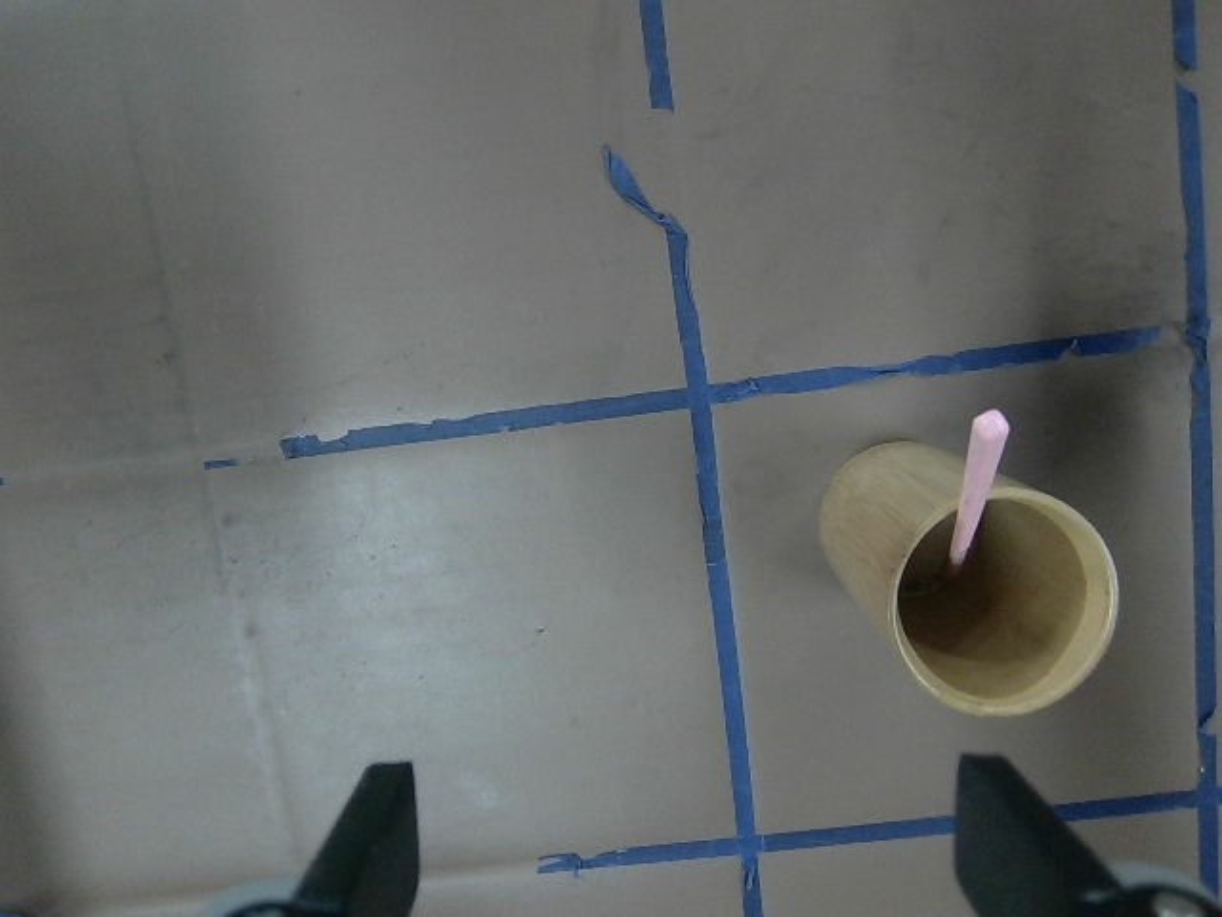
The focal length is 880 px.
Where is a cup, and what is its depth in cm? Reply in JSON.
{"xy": [999, 639], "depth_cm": 35.8}
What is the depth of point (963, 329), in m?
0.417
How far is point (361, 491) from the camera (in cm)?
44.1
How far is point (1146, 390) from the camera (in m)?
0.418
